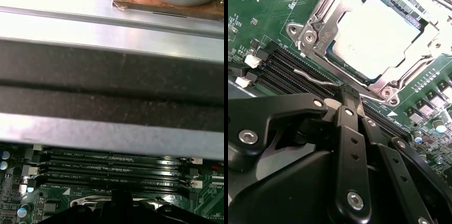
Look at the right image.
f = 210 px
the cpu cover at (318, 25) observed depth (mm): 135
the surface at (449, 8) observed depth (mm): 126
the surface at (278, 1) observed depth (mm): 133
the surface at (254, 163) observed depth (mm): 70
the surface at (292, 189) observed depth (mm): 65
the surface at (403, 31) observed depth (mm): 131
